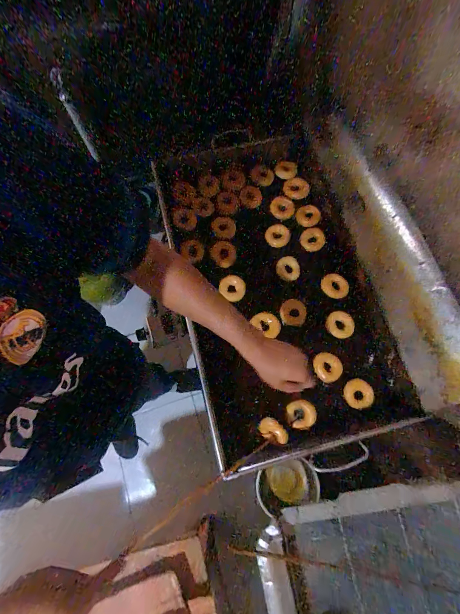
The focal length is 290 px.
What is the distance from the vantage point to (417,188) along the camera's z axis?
0.639 m

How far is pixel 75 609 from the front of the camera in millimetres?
584

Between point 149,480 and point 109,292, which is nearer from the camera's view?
point 109,292

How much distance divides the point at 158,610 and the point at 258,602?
0.204 meters

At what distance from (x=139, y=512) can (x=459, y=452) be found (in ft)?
2.446

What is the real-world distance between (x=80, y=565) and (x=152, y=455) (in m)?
0.250

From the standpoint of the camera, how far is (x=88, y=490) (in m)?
0.730

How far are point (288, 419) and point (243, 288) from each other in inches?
14.04

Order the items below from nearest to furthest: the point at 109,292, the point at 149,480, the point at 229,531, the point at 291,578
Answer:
the point at 109,292, the point at 291,578, the point at 229,531, the point at 149,480

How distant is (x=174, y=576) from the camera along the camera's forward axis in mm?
622

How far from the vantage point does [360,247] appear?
0.790 m

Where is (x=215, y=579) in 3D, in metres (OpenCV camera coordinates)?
(-0.030, 0.585, 0.620)

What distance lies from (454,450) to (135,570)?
74.3 cm

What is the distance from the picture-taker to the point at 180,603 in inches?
23.45

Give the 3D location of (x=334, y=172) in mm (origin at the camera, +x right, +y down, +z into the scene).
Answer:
(269, -345, 742)

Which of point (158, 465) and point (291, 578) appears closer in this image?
point (291, 578)

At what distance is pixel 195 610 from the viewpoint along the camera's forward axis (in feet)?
1.946

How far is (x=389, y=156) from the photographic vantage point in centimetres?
64.5

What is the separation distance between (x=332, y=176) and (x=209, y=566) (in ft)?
3.189

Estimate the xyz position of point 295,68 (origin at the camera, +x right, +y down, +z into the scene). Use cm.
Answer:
(6.9, -25.0, 30.4)

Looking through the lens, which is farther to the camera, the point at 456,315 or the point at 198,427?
the point at 198,427

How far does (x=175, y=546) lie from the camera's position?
2.163 feet

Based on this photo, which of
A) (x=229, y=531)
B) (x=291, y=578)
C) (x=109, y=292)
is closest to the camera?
(x=109, y=292)
